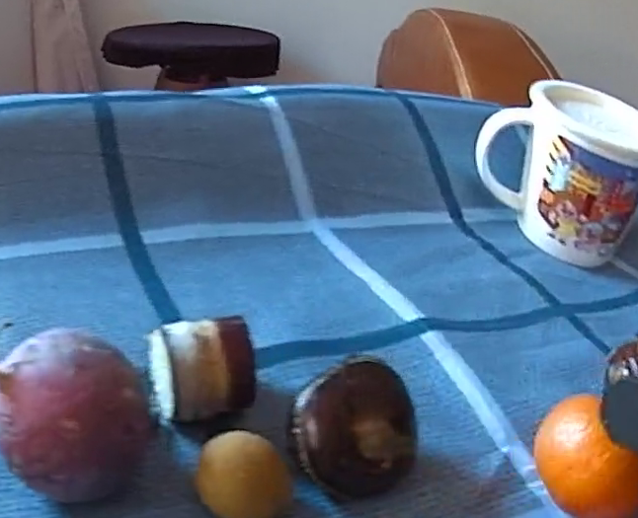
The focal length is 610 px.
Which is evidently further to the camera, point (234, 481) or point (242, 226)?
point (242, 226)

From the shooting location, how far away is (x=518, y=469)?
19.9cm

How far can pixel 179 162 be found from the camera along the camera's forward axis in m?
0.332

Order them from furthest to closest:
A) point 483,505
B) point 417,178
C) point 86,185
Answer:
point 417,178, point 86,185, point 483,505

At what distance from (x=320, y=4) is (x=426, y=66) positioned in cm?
100.4

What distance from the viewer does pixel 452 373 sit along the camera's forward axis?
0.788ft

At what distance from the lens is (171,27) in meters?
2.095

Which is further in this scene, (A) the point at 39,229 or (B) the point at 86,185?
(B) the point at 86,185

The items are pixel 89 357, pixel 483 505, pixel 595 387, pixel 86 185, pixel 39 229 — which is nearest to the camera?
pixel 89 357

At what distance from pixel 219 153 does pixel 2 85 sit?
1.962m

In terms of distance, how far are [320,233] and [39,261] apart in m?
0.153

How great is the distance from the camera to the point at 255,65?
196.1cm

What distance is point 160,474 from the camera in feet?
0.582

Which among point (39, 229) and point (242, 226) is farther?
point (242, 226)

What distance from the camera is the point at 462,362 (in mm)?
247

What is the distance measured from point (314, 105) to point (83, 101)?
14.3 cm

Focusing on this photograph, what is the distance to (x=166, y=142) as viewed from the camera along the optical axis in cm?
33.3

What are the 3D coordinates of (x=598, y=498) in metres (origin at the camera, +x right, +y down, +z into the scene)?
(0.091, 0.068, 0.164)

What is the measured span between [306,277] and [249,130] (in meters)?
0.110

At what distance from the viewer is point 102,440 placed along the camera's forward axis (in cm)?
14.5

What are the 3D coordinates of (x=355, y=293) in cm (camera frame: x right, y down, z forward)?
(1.7, 1.6, 28.8)

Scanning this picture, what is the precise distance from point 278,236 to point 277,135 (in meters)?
0.071

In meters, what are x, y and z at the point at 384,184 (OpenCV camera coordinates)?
(0.042, -0.048, 0.381)
